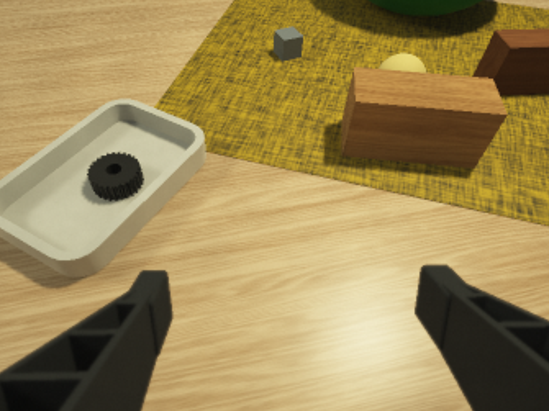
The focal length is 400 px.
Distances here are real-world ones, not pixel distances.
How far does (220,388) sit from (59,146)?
19.3 cm

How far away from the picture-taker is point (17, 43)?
0.383 meters

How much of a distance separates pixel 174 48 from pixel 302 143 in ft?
0.574

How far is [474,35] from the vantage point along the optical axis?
1.411ft

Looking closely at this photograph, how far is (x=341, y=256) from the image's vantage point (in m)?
0.241

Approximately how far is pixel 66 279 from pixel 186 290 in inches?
2.72

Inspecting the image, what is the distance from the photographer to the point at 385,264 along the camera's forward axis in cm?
23.9

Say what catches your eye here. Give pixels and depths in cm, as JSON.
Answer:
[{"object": "gear", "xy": [118, 182], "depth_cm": 25.0}, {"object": "block", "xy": [420, 117], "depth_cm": 27.0}, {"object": "tray", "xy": [74, 205], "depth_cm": 25.2}]

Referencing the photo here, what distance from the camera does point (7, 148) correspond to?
0.289m

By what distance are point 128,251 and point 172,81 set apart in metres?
0.180

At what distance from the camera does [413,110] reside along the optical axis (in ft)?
0.875

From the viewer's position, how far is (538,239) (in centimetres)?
25.8

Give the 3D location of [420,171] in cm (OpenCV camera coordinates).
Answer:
(10.4, -2.4, 29.3)

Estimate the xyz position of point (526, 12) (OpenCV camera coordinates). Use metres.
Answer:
(0.275, -0.210, 0.470)

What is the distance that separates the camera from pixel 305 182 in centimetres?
28.1
